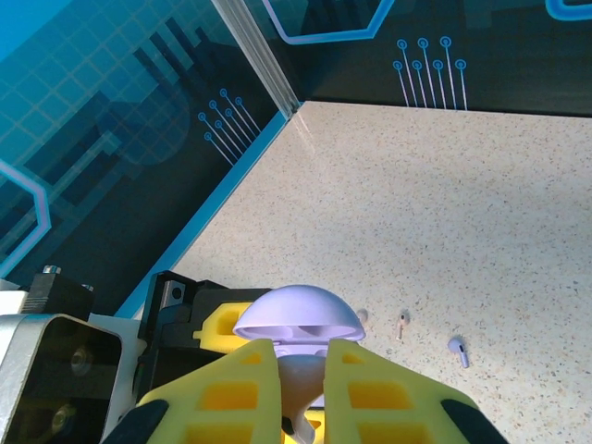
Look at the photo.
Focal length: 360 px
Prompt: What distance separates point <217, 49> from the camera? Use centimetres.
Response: 74.8 centimetres

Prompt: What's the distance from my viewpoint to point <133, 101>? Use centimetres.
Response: 66.1 centimetres

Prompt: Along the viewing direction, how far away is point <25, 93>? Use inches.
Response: 21.6 inches

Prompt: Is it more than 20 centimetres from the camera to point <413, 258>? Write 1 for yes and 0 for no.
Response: 1

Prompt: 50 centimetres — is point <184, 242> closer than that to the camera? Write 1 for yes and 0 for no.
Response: 0

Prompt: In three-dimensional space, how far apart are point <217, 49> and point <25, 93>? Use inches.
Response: 14.2 inches

